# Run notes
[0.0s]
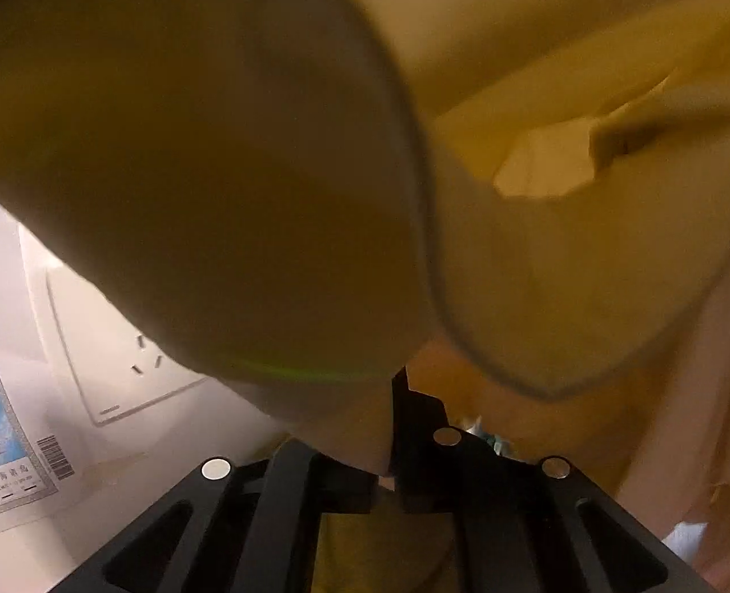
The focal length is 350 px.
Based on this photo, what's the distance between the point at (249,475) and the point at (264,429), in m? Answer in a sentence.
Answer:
The distance separating the point at (249,475) and the point at (264,429) is roughly 0.125 meters.
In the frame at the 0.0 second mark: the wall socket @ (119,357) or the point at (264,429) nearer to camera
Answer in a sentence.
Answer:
For the wall socket @ (119,357) versus the point at (264,429), closer to the camera is the wall socket @ (119,357).
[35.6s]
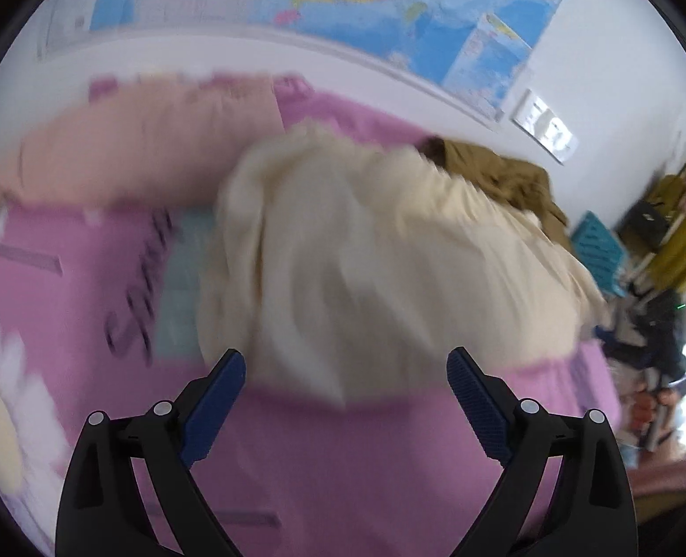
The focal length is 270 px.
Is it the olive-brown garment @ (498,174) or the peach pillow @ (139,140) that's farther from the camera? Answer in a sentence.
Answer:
Comparing the olive-brown garment @ (498,174) with the peach pillow @ (139,140), the object at greater depth is the olive-brown garment.
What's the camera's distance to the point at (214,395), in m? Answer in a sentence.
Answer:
The point at (214,395) has a depth from the camera of 0.078 meters.
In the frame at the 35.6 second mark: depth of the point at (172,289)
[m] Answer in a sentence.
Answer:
Along the camera's viewing axis, the point at (172,289) is 0.161 meters out.
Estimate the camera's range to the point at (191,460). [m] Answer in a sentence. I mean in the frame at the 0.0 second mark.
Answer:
The image puts the point at (191,460) at a depth of 0.162 meters.
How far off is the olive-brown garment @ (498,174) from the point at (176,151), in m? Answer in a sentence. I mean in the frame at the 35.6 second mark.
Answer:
The estimated distance from the olive-brown garment @ (498,174) to the point at (176,151) is 0.497 meters.
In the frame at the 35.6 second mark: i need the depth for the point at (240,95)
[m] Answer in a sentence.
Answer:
The distance between the camera and the point at (240,95) comes out to 0.257 meters.
